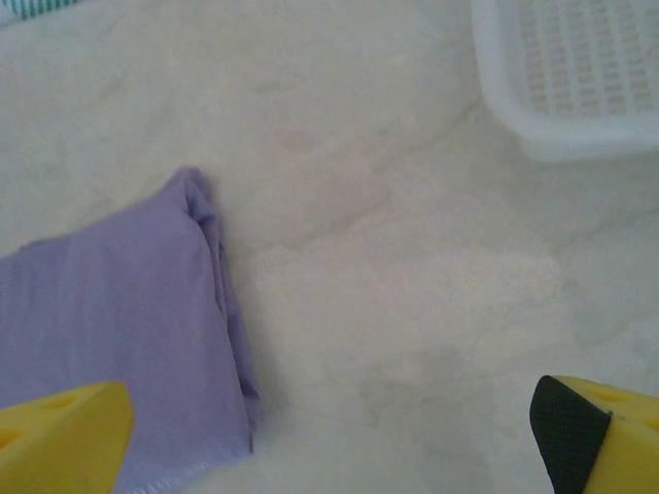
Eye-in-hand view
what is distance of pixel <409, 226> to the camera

29.8 centimeters

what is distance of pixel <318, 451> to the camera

27.3 centimeters

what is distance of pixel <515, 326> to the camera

26.2 centimeters

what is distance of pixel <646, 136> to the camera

18.0 centimeters

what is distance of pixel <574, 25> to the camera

30.0 centimeters

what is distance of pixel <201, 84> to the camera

38.7 centimeters

